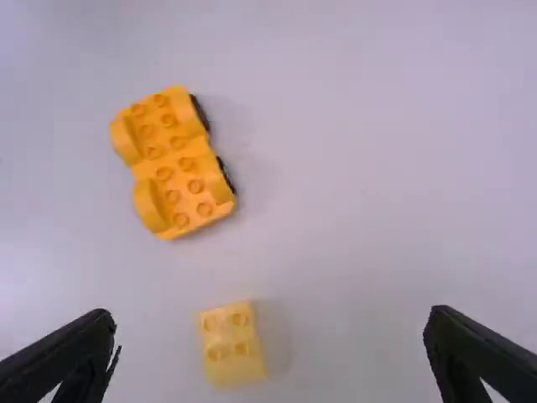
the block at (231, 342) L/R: Left.
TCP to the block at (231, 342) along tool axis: 6.4 centimetres.
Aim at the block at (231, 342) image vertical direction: Down.
